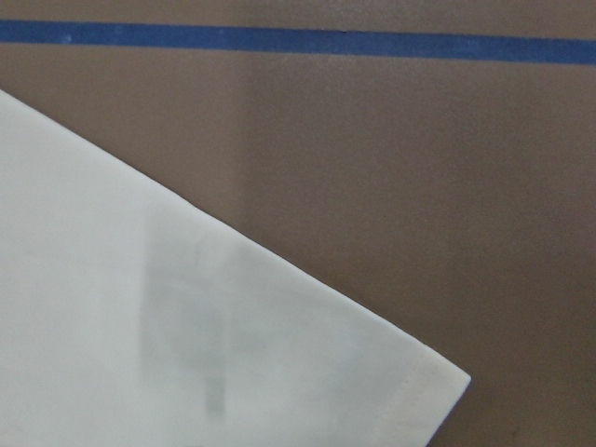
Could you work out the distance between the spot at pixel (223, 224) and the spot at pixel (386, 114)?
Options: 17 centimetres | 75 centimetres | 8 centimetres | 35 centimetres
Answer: 8 centimetres
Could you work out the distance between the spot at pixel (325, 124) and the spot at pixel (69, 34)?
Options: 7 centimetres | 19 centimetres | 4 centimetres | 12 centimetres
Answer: 12 centimetres
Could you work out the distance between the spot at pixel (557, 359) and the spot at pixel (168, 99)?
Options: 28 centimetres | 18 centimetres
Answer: 18 centimetres
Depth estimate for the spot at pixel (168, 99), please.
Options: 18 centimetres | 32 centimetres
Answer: 18 centimetres
